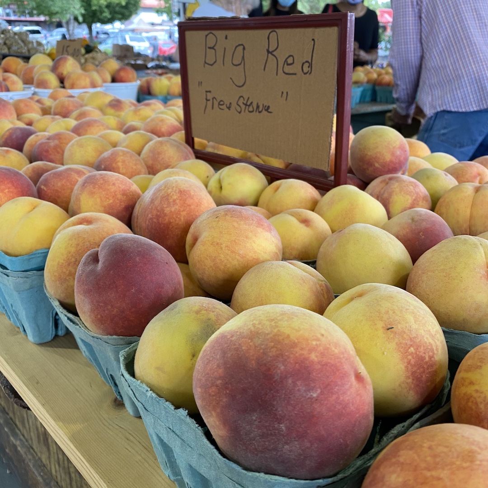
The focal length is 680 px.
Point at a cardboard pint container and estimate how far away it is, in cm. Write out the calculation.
Pixel: (100, 353)
Endpoints: (46, 290), (139, 415)
Apparent span = √((139 - 46)² + (415 - 290)²) = 156 px
Physical span ≈ 9.6 cm
Distance = focal length · physical span / apparent span = 680 · 9.6 / 156 = 41.8 cm
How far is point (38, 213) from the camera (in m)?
0.495
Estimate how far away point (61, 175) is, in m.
0.563
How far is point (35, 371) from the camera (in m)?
0.467
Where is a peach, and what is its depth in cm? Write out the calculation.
Pixel: (270, 388)
Endpoints: (213, 334), (358, 452)
Apparent span = √((358 - 213)² + (452 - 334)²) = 187 px
Physical span ≈ 9.0 cm
Distance = focal length · physical span / apparent span = 680 · 9.0 / 187 = 32.7 cm
